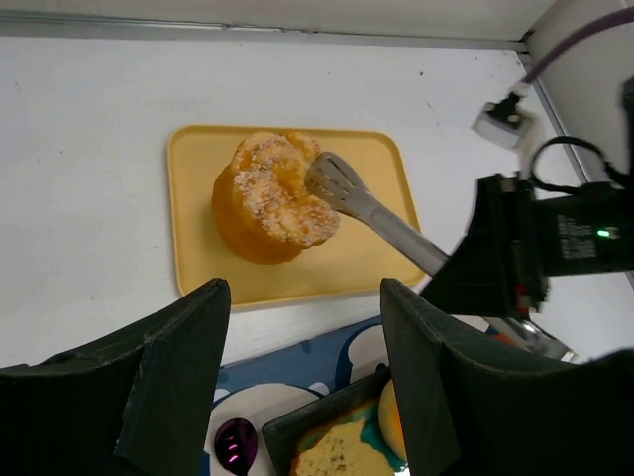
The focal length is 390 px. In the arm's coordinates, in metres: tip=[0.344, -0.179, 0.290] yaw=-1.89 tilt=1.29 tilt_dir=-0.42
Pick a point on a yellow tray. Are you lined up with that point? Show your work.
Yellow tray: pixel (351, 263)
Where the gripper would land if lowered straight down: (227, 357)
Error right in the image ≈ 0.138 m
Error up in the image ≈ 0.114 m
Image right, in the arm's axes = (cos(yaw), sin(yaw)) = (cos(-1.89), sin(-1.89)) = (-0.314, -0.949)
Image up, in the arm's axes = (-sin(yaw), cos(yaw)) = (0.949, -0.314)
Move = error right × image right + error up × image up = 0.138 × (-0.314, -0.949) + 0.114 × (0.949, -0.314) = (0.065, -0.167) m
Goal = tip + move = (0.344, -0.179) + (0.065, -0.167) = (0.409, -0.346) m
Length of the move = √(0.065² + (-0.167)²) = 0.179 m
Lined up (within 0.02 m)? 0.179 ≥ 0.02, so no
